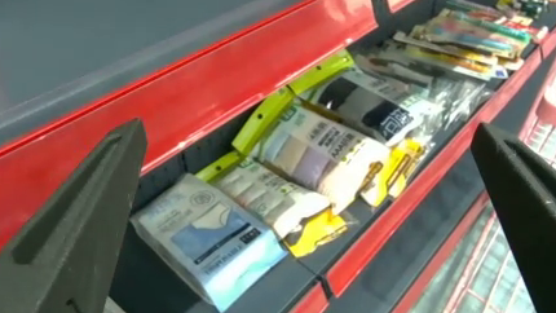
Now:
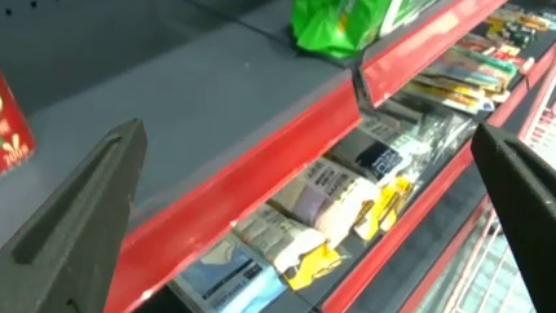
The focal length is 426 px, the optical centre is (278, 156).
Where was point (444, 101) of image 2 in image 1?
[454, 68]
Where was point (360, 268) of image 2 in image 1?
[367, 235]
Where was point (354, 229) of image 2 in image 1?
[361, 194]
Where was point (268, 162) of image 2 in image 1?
[264, 51]
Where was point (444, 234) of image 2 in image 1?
[452, 214]
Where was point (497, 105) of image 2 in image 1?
[510, 73]
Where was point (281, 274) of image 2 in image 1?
[281, 240]
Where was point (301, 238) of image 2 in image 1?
[304, 201]
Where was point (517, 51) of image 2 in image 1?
[530, 21]
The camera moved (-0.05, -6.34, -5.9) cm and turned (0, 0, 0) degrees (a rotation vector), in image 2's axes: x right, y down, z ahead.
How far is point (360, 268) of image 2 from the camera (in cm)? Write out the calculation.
Match in image 1: (367, 235)
Lens distortion: small
Without the rotation = (367, 235) rotated by (0, 0, 0) degrees = (367, 235)
Parallax in y = 235 - 268 = -33 px
Pixels from centre = 235 - 156 = 79 px
Depth = (focal length * move down - pixels from centre * move ahead) / parallax = (426 * (-6.34) - 79 * (-5.9)) / (-33) = (-2700.84 - (-466.1)) / (-33) = -2234.74 / (-33) = 67.7 cm
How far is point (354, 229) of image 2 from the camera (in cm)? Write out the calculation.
Match in image 1: (361, 194)
Lens distortion: small
Without the rotation = (361, 194) rotated by (0, 0, 0) degrees = (361, 194)
Parallax in y = 194 - 229 = -35 px
Pixels from centre = 194 - 156 = 38 px
Depth = (focal length * move down - pixels from centre * move ahead) / parallax = (426 * (-6.34) - 38 * (-5.9)) / (-35) = (-2700.84 - (-224.2)) / (-35) = -2476.64 / (-35) = 70.8 cm
